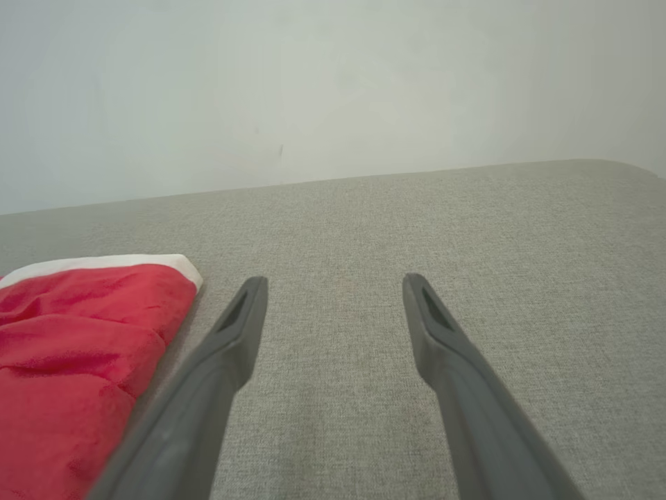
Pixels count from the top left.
* **farther from viewpoint the spot at <381, 466> vs the spot at <575, 162>:** the spot at <575, 162>
* **3D distance between the spot at <306, 193> and the spot at <575, 162>:** 356 mm
* **deeper of the spot at <306, 193> and the spot at <454, 278>:** the spot at <306, 193>
* **distance the spot at <381, 466> to the spot at <601, 255>:** 225 mm
